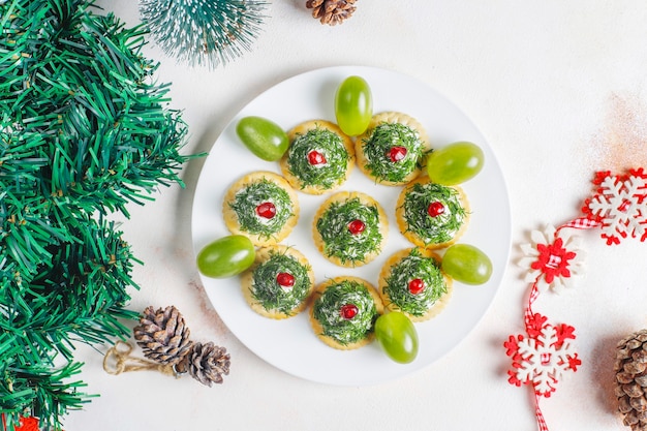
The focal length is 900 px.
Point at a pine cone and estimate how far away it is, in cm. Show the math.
Location: (162, 335)
Edges: (146, 309), (179, 361)
Size in pixels = √((179 - 146)² + (361 - 309)²) = 62 px
Actual size ≈ 3.9 cm
Depth = focal length · actual size / size in pixels = 900 · 3.9 / 62 = 56.6 cm
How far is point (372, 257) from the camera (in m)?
0.580
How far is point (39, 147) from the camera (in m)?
0.456
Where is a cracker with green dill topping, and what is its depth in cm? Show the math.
Location: (260, 208)
Edges: (224, 199), (298, 216)
Size in pixels = √((298 - 224)² + (216 - 199)²) = 76 px
Actual size ≈ 4.7 cm
Depth = focal length · actual size / size in pixels = 900 · 4.7 / 76 = 55.7 cm
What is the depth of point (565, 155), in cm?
59.6
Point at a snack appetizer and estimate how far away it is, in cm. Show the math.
Location: (349, 228)
Edges: (328, 259), (372, 198)
Size in pixels = √((372 - 328)² + (259 - 198)²) = 75 px
Actual size ≈ 4.7 cm
Depth = focal length · actual size / size in pixels = 900 · 4.7 / 75 = 56.4 cm
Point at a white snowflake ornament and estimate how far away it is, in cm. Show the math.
Location: (542, 356)
Edges: (520, 385), (562, 324)
Size in pixels = √((562 - 520)² + (385 - 324)²) = 74 px
Actual size ≈ 4.9 cm
Depth = focal length · actual size / size in pixels = 900 · 4.9 / 74 = 59.6 cm
